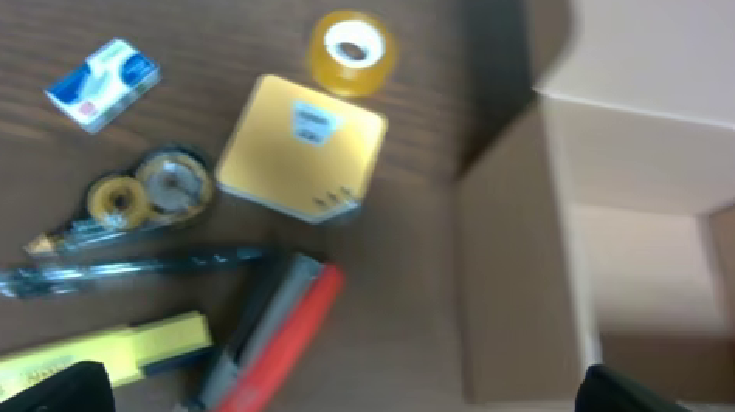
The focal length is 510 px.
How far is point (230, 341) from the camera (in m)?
0.253
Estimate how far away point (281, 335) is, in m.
0.244
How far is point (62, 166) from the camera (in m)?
0.271
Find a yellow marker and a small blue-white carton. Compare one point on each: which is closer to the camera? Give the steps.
Yellow marker: at (127, 349), depth ≈ 23.3 cm
Small blue-white carton: at (117, 73), depth ≈ 28.0 cm
Depths: 23.3 < 28.0
Closer to the camera: yellow marker
